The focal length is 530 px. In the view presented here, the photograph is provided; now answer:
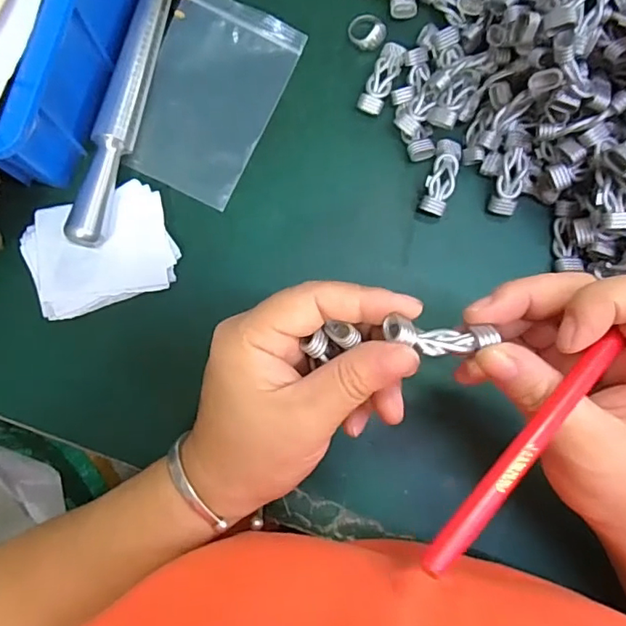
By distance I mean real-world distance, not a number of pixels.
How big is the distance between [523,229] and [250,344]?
7.93 inches

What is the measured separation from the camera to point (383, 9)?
32.9 cm

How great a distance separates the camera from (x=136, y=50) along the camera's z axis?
29.6 cm

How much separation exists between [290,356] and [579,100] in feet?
0.67

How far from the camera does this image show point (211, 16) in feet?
1.04

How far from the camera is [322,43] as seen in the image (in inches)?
12.91

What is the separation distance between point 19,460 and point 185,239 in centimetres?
26.9

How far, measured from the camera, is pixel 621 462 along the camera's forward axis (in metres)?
0.20

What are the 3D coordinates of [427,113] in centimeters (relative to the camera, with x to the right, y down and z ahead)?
(6.7, -11.7, 31.4)

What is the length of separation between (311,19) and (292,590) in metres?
0.32

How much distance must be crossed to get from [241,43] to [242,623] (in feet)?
1.01

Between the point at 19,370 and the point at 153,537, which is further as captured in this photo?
the point at 19,370

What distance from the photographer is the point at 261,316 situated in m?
0.21

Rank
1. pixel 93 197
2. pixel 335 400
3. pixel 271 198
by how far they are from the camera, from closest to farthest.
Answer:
pixel 335 400, pixel 93 197, pixel 271 198

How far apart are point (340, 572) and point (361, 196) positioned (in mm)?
207

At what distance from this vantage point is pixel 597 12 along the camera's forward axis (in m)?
0.27

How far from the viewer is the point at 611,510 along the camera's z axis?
211 millimetres

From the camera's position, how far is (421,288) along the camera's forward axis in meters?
0.32

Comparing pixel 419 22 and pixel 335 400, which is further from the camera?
pixel 419 22

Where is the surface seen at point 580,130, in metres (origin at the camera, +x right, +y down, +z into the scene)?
(0.140, -0.096, 0.285)

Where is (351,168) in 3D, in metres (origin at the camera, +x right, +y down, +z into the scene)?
(0.023, -0.089, 0.324)

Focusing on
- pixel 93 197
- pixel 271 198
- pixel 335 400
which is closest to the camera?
pixel 335 400
